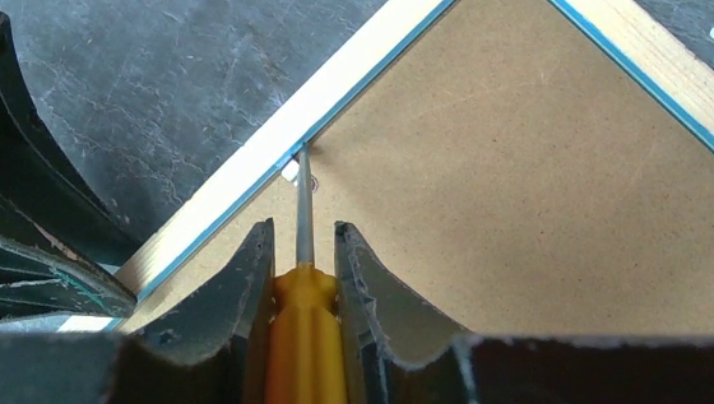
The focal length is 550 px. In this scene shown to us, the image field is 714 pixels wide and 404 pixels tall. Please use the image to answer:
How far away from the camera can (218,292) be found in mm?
93

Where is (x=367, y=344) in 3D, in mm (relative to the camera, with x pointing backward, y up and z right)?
(-73, -18, 1)

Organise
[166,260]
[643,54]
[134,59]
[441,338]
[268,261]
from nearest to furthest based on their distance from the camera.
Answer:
[441,338] < [268,261] < [643,54] < [166,260] < [134,59]

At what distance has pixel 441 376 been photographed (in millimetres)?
37

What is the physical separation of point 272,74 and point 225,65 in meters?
0.023

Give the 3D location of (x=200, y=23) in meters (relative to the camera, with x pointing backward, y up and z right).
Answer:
(-0.242, 0.081, -0.071)

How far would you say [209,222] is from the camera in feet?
0.732

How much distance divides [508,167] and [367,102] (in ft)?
0.191

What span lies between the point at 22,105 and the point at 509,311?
19.4cm

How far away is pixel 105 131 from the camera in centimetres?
25.4

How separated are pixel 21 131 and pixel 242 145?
0.285 feet

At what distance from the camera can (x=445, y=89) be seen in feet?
0.689

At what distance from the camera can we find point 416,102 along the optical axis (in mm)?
213

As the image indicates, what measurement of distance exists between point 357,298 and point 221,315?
0.075ft

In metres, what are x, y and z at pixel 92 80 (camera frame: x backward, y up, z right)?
(-0.256, 0.059, -0.129)

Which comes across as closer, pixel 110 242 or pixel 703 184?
pixel 703 184

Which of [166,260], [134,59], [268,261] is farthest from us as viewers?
[134,59]

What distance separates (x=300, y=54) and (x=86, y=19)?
0.115 metres

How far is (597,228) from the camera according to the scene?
0.199 metres

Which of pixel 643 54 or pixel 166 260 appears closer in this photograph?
pixel 643 54

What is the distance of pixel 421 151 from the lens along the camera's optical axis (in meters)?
0.213

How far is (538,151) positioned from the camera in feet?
0.667

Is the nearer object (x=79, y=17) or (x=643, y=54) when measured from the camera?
(x=643, y=54)
